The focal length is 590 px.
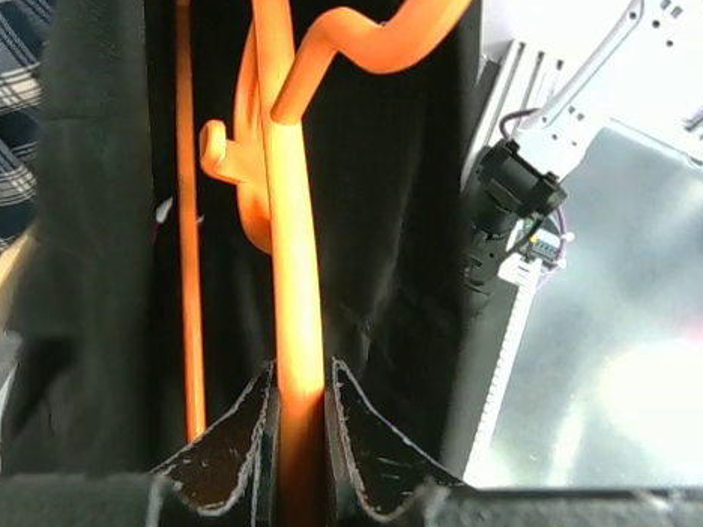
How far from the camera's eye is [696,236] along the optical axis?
2.639ft

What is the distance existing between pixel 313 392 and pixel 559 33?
33.73 inches

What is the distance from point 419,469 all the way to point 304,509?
0.039 metres

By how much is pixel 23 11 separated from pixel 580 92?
43.3 cm

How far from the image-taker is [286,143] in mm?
138

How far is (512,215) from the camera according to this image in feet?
2.208

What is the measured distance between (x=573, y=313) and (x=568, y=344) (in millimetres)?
41

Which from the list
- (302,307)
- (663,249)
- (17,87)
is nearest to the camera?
(302,307)

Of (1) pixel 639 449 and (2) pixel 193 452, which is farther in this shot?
(1) pixel 639 449

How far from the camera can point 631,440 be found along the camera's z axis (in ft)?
2.155

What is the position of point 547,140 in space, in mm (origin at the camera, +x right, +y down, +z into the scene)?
(183, -115, 571)

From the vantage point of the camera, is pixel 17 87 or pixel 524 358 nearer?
pixel 17 87

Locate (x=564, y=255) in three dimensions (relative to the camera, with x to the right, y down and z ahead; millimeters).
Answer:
(258, -8, 738)

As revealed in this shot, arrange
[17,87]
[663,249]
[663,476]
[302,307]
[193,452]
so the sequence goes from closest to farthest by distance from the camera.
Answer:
[193,452] → [302,307] → [17,87] → [663,476] → [663,249]

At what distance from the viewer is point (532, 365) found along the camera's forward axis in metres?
0.665

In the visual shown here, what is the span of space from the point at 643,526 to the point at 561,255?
28.94 inches

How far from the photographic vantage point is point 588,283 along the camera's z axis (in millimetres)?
731

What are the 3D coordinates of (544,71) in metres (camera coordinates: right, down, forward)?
(0.270, -0.270, 0.861)

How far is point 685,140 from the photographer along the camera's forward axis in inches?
34.16

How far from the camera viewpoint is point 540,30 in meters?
0.855

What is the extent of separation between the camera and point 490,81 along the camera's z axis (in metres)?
0.833

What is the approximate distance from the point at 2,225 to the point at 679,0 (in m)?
0.564

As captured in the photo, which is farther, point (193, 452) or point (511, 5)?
point (511, 5)
